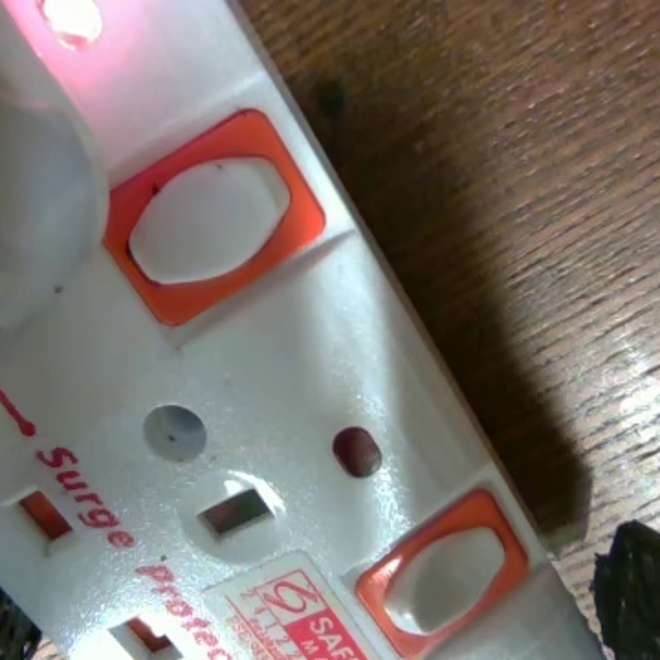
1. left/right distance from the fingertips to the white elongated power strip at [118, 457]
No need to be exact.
left: 1 in
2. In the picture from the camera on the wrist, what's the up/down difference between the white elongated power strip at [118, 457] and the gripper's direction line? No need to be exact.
up: 1 in
